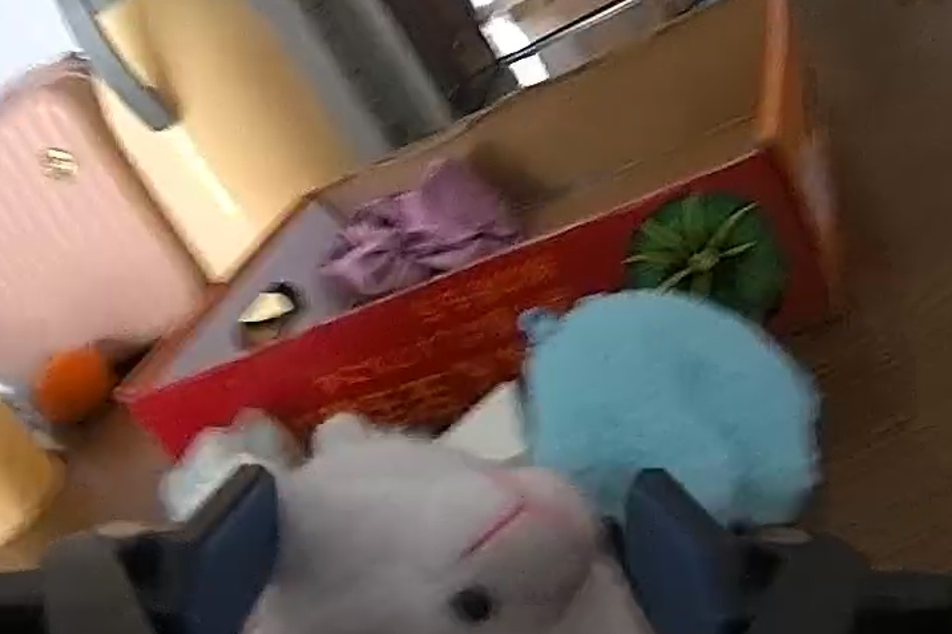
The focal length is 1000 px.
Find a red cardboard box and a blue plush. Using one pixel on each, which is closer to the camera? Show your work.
Red cardboard box: pixel (426, 347), depth ~ 38.3 cm
Blue plush: pixel (664, 402), depth ~ 25.9 cm
Compare the depths: 25.9 < 38.3
Answer: blue plush
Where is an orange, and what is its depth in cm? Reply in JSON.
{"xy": [72, 380], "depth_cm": 74.4}
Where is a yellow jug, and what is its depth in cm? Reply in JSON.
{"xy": [184, 81], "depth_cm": 64.0}
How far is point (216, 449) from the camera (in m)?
0.396
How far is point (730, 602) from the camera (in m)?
0.094
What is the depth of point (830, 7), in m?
0.628
